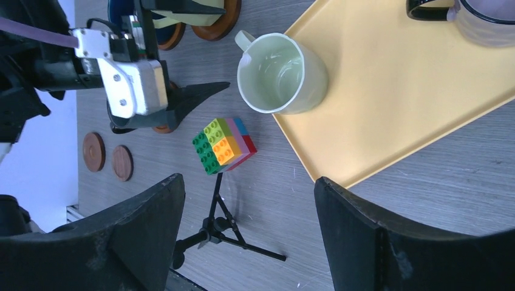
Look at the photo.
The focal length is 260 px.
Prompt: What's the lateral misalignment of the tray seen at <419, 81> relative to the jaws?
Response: right: 18.5 cm

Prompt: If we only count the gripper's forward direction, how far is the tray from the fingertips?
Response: 15.7 cm

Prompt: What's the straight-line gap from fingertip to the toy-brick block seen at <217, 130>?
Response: 24.6 cm

